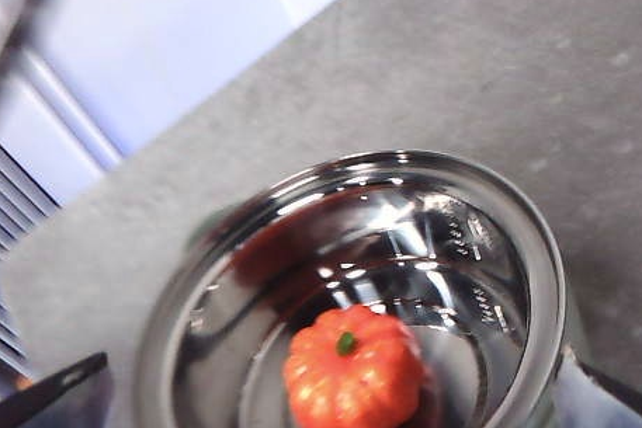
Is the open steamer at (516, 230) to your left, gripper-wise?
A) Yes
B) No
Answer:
B
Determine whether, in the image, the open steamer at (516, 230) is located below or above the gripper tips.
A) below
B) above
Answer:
B
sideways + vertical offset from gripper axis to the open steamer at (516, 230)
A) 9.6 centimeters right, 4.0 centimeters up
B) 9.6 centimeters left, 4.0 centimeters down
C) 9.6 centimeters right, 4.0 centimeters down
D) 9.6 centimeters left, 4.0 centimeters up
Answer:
C
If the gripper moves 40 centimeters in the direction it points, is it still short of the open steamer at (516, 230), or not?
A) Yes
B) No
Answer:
B
